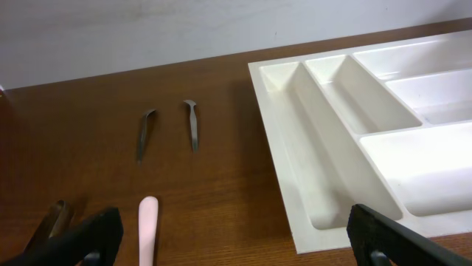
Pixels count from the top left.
**If an object sitting exactly at the photo's centre swapped places with the tray at (x=366, y=106), which way would the tray at (x=366, y=106) move, right or left?
A. left
B. right**
A

**For the pink handle at (x=148, y=205) to be kept by the crop, which half of the frame should be trimmed off, right or left?
A. right
B. left**
A

